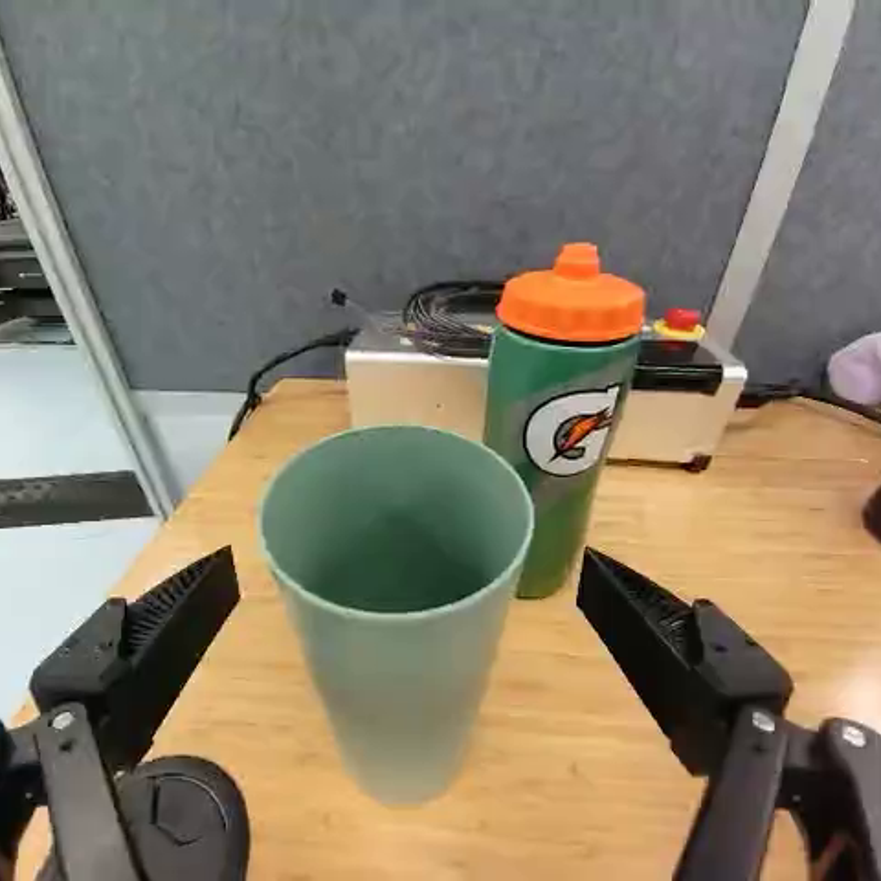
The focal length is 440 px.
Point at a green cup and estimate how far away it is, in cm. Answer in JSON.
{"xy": [395, 527], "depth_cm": 20.1}
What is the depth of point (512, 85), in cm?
43.4
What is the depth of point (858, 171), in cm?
43.6
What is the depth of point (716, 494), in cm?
38.9
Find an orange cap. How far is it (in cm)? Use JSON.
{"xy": [569, 301], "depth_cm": 19.4}
